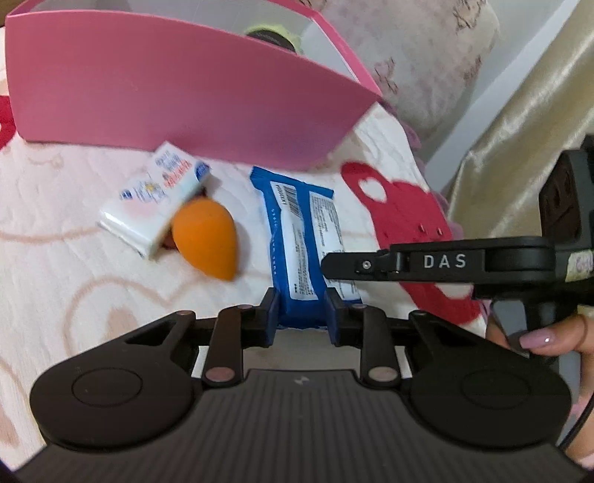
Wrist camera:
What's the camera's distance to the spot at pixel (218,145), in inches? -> About 8.2in.
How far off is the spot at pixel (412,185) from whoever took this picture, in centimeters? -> Approximately 36.7cm.
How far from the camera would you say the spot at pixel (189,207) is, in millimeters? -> The camera is 156mm from the spot at pixel (189,207).
